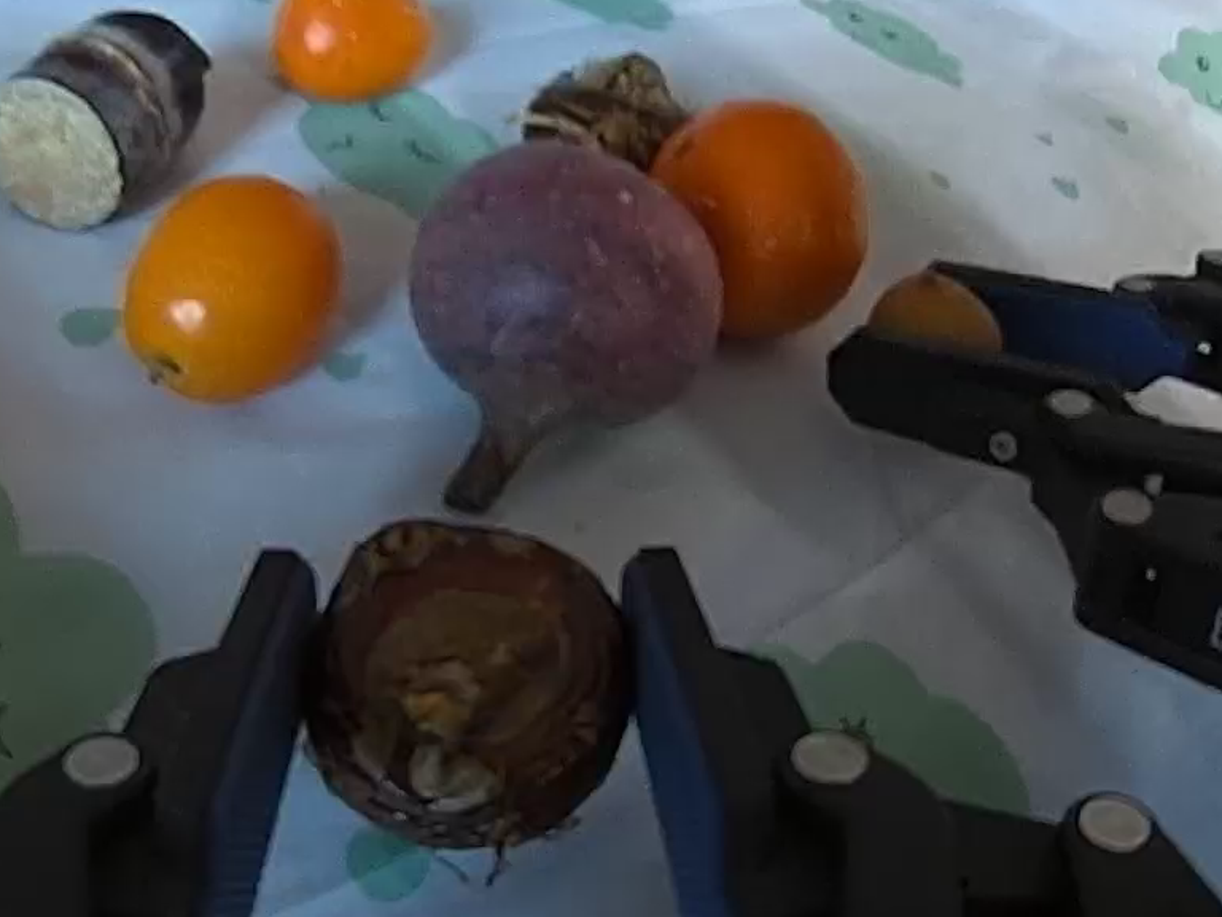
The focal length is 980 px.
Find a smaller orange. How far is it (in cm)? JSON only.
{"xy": [349, 29], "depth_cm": 22.6}
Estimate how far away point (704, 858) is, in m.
0.07
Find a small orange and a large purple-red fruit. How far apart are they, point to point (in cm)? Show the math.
Small orange: at (234, 273), depth ≈ 15.1 cm
Large purple-red fruit: at (560, 280), depth ≈ 14.1 cm
Gap across the image ≈ 5.1 cm
Depth gap = 15.1 − 14.1 = 1.0 cm
Straight-line distance = √(gap across the image² + depth gap²) = √(5.1² + 1.0²) = 5.2 cm
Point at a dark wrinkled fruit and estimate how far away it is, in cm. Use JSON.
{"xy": [463, 698], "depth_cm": 9.7}
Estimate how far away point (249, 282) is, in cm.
15.2
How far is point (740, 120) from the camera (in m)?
0.18
